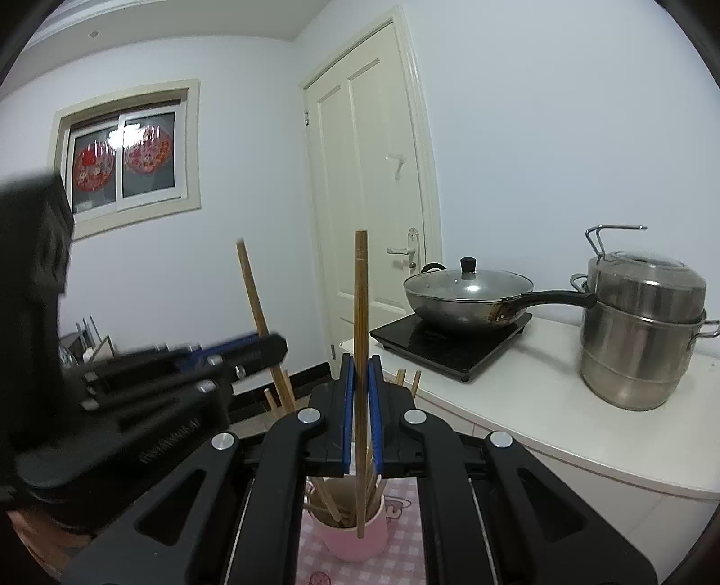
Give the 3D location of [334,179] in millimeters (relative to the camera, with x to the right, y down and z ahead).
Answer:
(-130, -612, 1399)

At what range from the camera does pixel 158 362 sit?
11.3 centimetres

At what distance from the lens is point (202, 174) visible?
1288 millimetres

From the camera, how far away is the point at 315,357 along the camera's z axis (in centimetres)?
189.0

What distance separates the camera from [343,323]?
65.87 inches

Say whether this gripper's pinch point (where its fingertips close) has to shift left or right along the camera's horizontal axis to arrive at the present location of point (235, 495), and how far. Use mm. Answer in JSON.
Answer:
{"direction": "left", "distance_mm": 34}

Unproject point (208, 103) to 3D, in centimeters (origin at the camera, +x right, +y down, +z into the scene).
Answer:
(-90.2, -114.0, 119.8)

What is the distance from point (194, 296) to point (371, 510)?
1.50 metres

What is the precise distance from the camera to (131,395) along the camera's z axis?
0.225ft

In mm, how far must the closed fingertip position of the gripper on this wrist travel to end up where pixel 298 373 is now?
1817

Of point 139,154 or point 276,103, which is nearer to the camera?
point 139,154

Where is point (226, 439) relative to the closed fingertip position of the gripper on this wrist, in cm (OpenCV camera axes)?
(-3.9, 0.5, -6.4)

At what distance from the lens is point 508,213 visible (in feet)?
2.38

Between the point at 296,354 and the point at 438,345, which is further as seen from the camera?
the point at 296,354

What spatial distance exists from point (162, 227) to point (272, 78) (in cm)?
118.3

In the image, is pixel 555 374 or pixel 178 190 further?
pixel 178 190

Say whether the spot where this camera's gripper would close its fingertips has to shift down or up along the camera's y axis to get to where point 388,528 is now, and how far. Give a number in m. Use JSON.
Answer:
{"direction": "down", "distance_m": 0.272}

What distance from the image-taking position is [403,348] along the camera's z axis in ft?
1.87

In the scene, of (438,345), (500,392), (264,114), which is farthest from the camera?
(264,114)

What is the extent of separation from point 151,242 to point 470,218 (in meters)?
1.54

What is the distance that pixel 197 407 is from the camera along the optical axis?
0.07m

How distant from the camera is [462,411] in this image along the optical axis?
1.345 feet

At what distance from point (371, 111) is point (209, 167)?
94.3 centimetres

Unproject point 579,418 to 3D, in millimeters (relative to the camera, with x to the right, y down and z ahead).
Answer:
(352, 198, 305)

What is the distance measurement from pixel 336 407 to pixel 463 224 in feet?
2.98

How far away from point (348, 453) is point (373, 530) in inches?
9.31

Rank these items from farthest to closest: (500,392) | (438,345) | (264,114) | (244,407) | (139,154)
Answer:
(244,407) > (264,114) > (139,154) > (438,345) > (500,392)
